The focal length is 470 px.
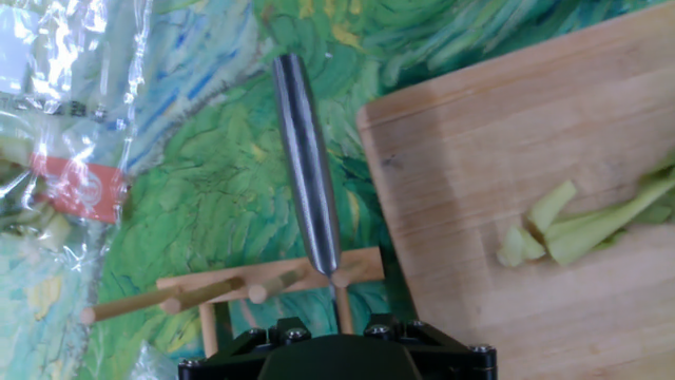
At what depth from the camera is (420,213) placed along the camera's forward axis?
311 millimetres

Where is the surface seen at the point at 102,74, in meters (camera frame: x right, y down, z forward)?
(-0.180, -0.092, 0.359)

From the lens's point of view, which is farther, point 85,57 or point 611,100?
point 85,57

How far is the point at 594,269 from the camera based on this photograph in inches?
11.60

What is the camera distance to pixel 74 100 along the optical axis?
0.362m

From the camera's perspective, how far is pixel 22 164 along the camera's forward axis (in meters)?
0.365

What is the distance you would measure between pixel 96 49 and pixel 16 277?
18.5 cm

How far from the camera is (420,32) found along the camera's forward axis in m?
0.326

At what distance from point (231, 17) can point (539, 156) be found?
235mm

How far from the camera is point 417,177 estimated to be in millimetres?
312

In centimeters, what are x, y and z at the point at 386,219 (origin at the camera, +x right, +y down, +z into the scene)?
(2.9, 1.5, 31.5)

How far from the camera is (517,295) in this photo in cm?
30.1

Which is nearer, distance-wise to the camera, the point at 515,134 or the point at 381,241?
the point at 515,134

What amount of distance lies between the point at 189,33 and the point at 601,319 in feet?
1.115

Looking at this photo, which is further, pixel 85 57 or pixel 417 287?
pixel 85 57

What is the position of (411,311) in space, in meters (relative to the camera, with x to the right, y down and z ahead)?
(0.048, 0.078, 0.326)

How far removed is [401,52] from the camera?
328 millimetres

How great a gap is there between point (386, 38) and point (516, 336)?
21.4cm

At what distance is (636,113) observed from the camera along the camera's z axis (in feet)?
0.962

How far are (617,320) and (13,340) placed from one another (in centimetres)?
43.1

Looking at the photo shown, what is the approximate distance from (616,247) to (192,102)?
301mm
